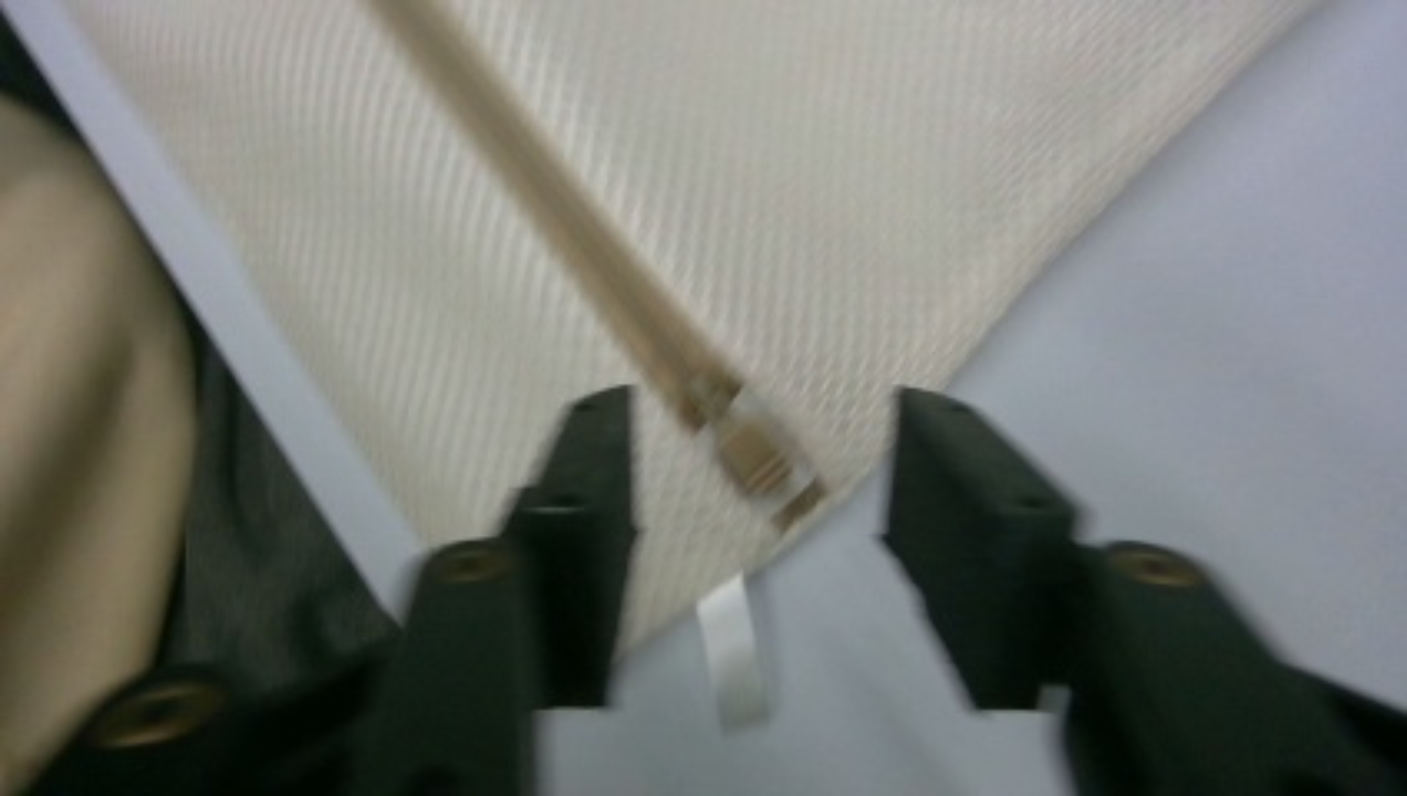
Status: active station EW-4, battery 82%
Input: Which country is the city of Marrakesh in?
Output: Morocco
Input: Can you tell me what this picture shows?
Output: Two black gripper fingers reach over a cream, ribbed piece of fabric with a tan strip running along it, lying on a pale surface.
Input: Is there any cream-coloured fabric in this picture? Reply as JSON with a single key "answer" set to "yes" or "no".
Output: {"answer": "yes"}
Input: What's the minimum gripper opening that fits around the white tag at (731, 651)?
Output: 11 mm.
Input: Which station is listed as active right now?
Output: The active station is EW-4.
